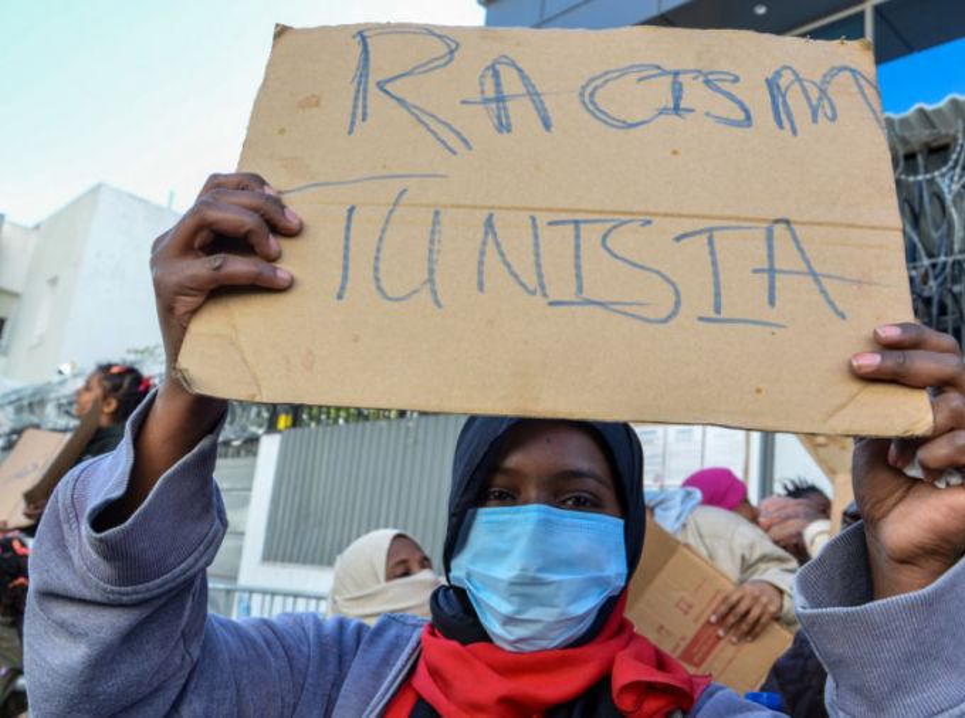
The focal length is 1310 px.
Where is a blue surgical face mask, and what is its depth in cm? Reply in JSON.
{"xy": [538, 572], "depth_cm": 107.0}
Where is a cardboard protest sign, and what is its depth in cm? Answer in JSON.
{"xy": [569, 230], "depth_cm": 92.0}
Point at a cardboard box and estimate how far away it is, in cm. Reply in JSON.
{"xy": [688, 610], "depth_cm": 152.4}
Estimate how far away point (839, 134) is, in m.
0.948
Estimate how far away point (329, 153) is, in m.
0.956
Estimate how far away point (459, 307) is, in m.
0.900
